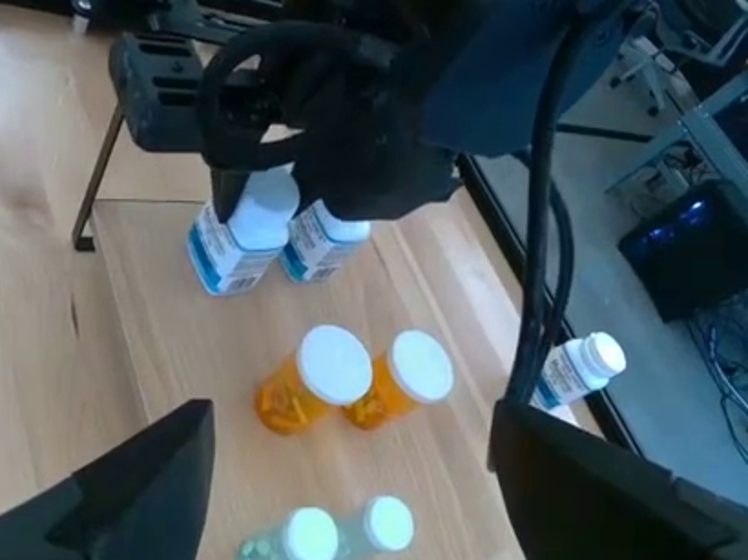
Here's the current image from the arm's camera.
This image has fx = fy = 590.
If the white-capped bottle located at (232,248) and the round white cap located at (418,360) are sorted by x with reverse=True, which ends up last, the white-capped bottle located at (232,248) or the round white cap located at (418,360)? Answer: The white-capped bottle.
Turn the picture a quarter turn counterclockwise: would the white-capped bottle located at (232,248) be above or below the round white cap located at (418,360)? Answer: Below.
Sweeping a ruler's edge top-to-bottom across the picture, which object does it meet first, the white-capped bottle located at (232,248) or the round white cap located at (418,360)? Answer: The white-capped bottle.
